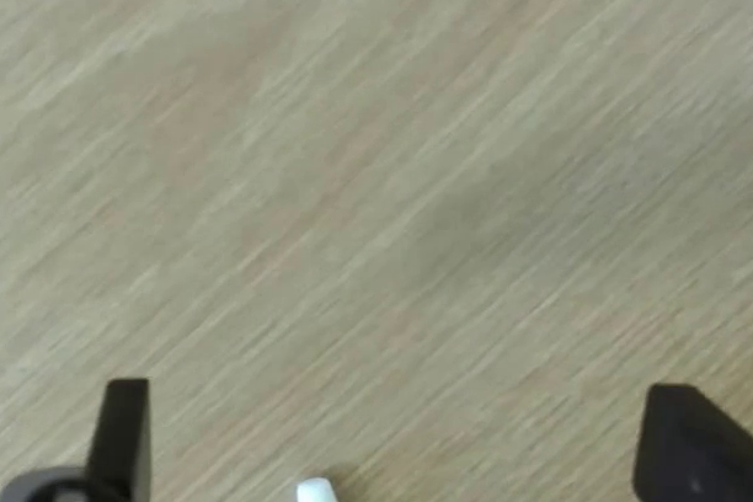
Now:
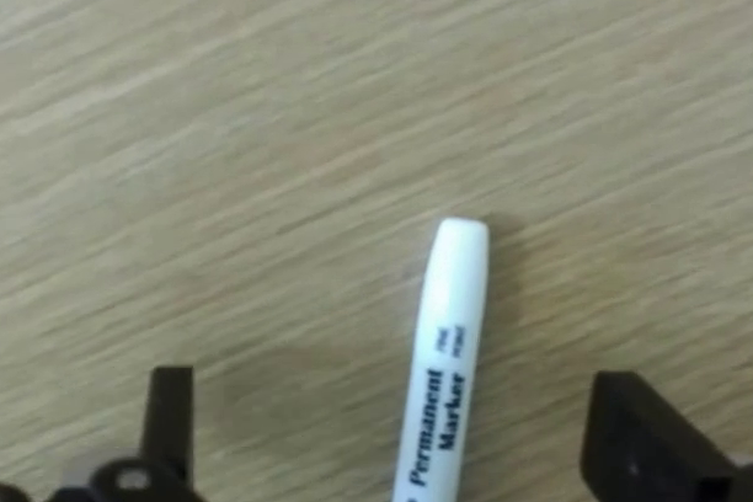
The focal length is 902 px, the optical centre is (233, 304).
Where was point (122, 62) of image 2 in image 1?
[43, 454]
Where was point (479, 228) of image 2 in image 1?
[323, 482]
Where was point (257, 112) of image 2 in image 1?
hidden
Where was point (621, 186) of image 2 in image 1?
[412, 417]
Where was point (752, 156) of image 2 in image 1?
[492, 368]
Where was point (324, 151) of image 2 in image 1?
[201, 465]
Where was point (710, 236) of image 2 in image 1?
[487, 429]
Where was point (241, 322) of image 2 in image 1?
out of view
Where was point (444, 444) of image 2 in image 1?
out of view
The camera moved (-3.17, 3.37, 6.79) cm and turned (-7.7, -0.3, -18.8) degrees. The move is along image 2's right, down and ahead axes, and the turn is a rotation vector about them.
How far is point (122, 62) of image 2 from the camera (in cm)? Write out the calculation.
In image 1: (43, 454)
Lens distortion: small
With the camera's turn undone = (43, 454) rotated by (7.7, 0.3, 18.8) degrees = (31, 266)
Disparity in y = 266 - 62 = 204 px
Pixels from centre = 266 - 304 = -38 px
Depth = (focal length * move down - pixels from centre * move ahead) / disparity = (902 * 3.37 - (-38) * 6.79) / 204 = (3039.74 - (-258.02)) / 204 = 3297.76 / 204 = 16.2 cm
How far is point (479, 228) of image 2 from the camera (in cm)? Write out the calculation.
In image 1: (323, 482)
Lens distortion: small
With the camera's turn undone = (323, 482) rotated by (7.7, 0.3, 18.8) degrees = (284, 381)
Disparity in x = 284 - 479 = -195 px
Pixels from centre = 284 - 233 = 51 px
Depth = (focal length * move right - pixels from centre * move ahead) / disparity = (902 * (-3.17) - 51 * 6.79) / (-195) = (-2859.34 - 346.29) / (-195) = -3205.63 / (-195) = 16.4 cm
